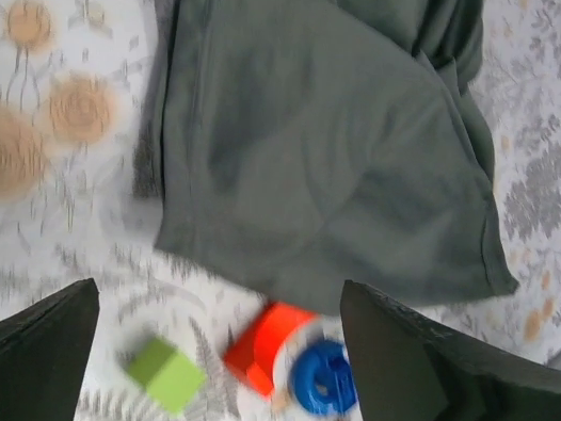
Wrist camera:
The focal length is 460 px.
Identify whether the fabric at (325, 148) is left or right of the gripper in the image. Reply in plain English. Right, as far as I can tell.
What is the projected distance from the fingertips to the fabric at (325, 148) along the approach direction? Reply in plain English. About 115 mm, forward only.
